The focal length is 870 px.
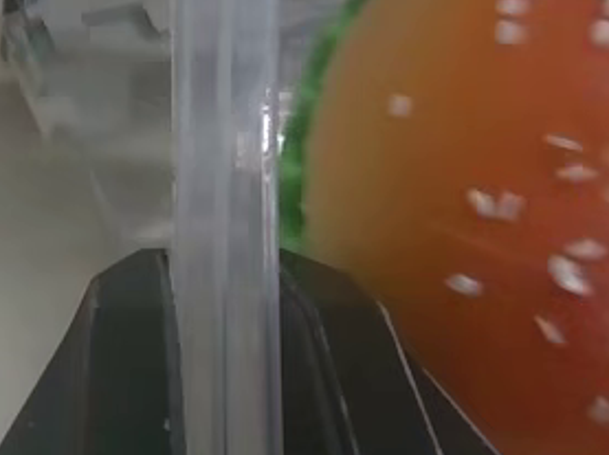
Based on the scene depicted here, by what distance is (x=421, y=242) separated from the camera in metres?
0.083

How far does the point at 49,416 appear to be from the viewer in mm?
67

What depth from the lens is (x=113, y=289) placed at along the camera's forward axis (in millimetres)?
78

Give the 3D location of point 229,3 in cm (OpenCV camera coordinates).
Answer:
(-0.9, -2.5, 9.8)

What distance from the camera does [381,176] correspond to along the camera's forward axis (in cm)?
8.7

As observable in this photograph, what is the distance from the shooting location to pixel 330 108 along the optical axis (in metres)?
0.094

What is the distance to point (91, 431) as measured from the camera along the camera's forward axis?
6.4 centimetres

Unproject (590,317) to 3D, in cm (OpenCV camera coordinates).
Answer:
(2.4, 0.8, 7.9)

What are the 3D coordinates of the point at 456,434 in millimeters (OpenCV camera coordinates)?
(11, 15, 68)

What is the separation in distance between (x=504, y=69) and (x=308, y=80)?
1.01 inches

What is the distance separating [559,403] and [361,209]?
0.025 m

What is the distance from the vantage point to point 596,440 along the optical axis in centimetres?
8.0

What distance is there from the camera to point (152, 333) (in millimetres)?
72

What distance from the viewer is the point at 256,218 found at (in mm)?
91

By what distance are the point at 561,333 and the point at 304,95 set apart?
0.039m

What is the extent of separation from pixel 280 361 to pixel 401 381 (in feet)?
0.036
